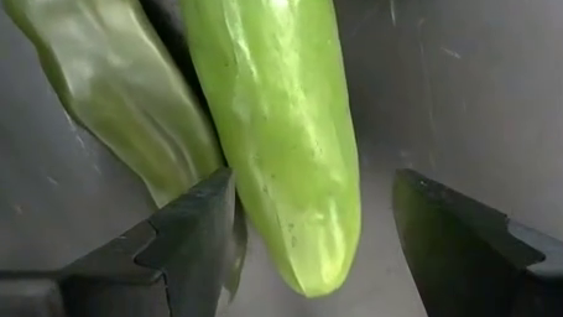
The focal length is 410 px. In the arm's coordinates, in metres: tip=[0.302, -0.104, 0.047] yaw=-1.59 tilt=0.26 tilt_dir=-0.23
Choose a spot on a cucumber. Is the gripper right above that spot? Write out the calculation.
Cucumber: pixel (261, 87)
Going straight down, the gripper lands at: (314, 172)
Offset right in the image ~ -0.017 m
Offset up in the image ~ 0.028 m
Image right, in the arm's axes = (cos(yaw), sin(yaw)) = (cos(-1.59), sin(-1.59)) = (-0.019, -1.000)
Image up, in the arm's axes = (-sin(yaw), cos(yaw)) = (1.000, -0.019)
Move = offset right * image right + offset up * image up = -0.017 * (-0.019, -1.000) + 0.028 * (1.000, -0.019) = (0.028, 0.016) m
Target = tip + move = (0.302, -0.104) + (0.028, 0.016) = (0.330, -0.088) m
Distance to move = sqrt(0.028**2 + 0.016**2) = 0.032 m
Lined up (within 0.02 m)? 0.032 >= 0.02, so no
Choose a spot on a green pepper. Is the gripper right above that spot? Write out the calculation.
Green pepper: pixel (103, 87)
Going straight down, the gripper lands at: (314, 172)
Offset right in the image ~ -0.066 m
Offset up in the image ~ 0.027 m
Image right, in the arm's axes = (cos(yaw), sin(yaw)) = (cos(-1.59), sin(-1.59)) = (-0.019, -1.000)
Image up, in the arm's axes = (-sin(yaw), cos(yaw)) = (1.000, -0.019)
Move = offset right * image right + offset up * image up = -0.066 * (-0.019, -1.000) + 0.027 * (1.000, -0.019) = (0.028, 0.065) m
Target = tip + move = (0.302, -0.104) + (0.028, 0.065) = (0.330, -0.039) m
Distance to move = sqrt(0.028**2 + 0.065**2) = 0.071 m
Lined up (within 0.02 m)? 0.071 >= 0.02, so no
